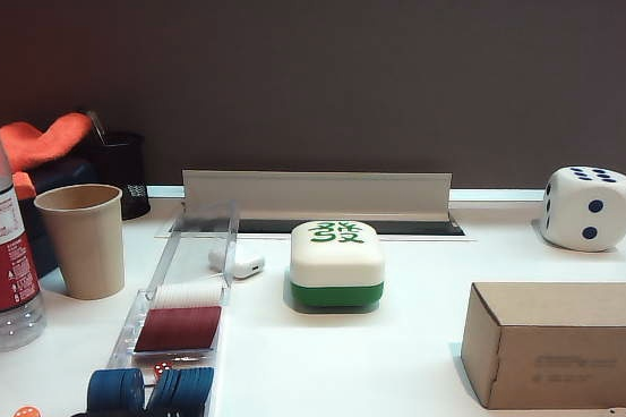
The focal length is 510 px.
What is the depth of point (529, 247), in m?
0.613
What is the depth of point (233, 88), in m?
0.681
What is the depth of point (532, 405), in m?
0.357
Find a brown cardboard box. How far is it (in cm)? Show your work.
Location: (546, 345)
Endpoints: (566, 283), (566, 408)
Size in pixels = 408 - 283 = 125 px
Actual size ~ 8.9 cm
Depth = focal length * actual size / size in pixels = 510 * 8.9 / 125 = 36.3 cm
